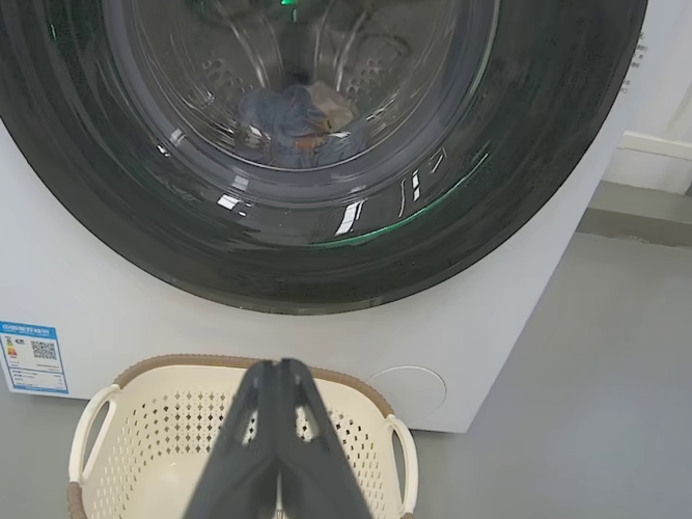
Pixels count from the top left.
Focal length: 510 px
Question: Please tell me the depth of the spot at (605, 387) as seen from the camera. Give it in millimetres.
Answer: 832 mm.

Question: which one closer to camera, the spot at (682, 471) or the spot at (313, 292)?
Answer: The spot at (313, 292).

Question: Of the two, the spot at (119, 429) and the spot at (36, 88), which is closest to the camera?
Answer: The spot at (36, 88).

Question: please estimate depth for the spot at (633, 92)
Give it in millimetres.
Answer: 432 mm.

